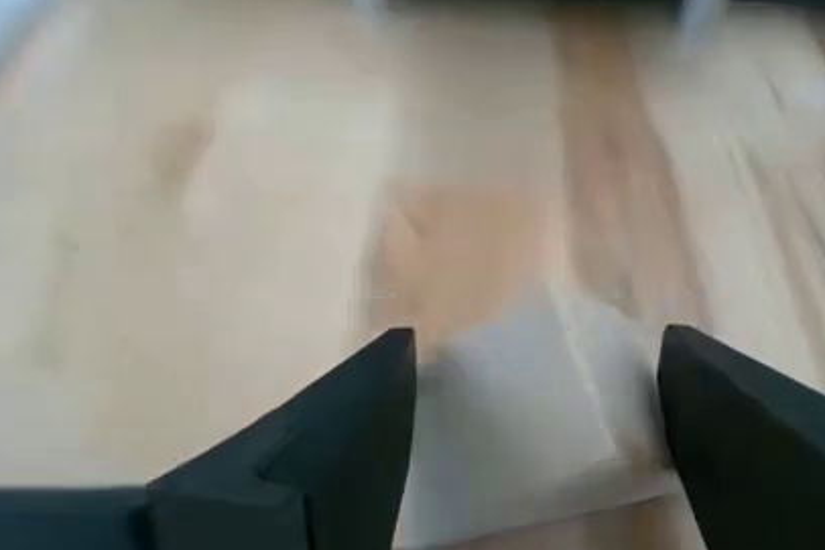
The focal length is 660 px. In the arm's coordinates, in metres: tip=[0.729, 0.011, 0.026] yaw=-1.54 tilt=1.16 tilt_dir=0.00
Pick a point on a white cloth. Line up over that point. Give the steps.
White cloth: pixel (519, 408)
Where the gripper would land: (539, 363)
Offset right in the image ≈ -0.003 m
Offset up in the image ≈ -0.005 m
Image right, in the arm's axes = (cos(yaw), sin(yaw)) = (cos(-1.54), sin(-1.54)) = (0.031, -1.000)
Image up, in the arm's axes = (-sin(yaw), cos(yaw)) = (1.000, 0.031)
Move = offset right × image right + offset up × image up = -0.003 × (0.031, -1.000) + (-0.005) × (1.000, 0.031) = (-0.005, 0.003) m
Goal = tip + move = (0.729, 0.011) + (-0.005, 0.003) = (0.724, 0.014) m
Length of the move = √((-0.005)² + 0.003²) = 0.006 m
Lined up already (within 0.02 m)? 0.006 < 0.02, so yes
